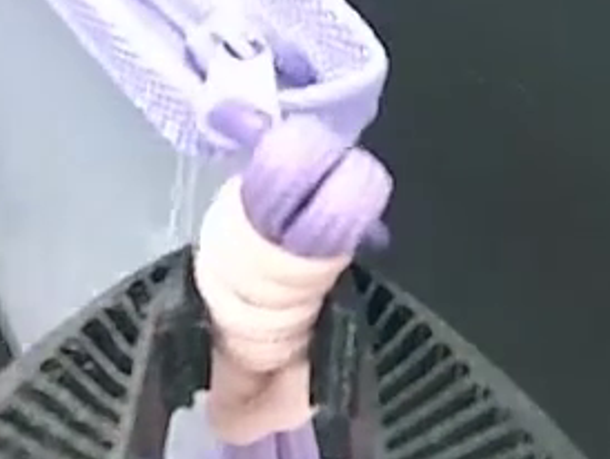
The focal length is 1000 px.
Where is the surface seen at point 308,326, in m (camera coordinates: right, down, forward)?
(0.000, 0.012, 0.128)

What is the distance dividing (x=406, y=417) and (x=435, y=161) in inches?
10.20

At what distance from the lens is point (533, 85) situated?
36.5 centimetres

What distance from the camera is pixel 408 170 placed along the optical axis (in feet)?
1.157

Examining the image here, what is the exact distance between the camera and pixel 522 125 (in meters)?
0.362

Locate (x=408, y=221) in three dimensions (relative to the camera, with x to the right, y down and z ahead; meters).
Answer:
(0.036, -0.003, 0.350)

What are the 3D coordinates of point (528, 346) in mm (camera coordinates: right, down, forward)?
(77, 40, 348)

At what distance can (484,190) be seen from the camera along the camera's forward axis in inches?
14.00

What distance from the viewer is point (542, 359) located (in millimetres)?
348

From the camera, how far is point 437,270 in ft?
1.142

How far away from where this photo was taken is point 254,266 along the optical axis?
120 mm

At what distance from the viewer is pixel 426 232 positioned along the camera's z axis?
13.77 inches

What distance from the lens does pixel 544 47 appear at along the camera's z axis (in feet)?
1.210

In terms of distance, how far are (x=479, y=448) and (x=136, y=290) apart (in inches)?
1.89
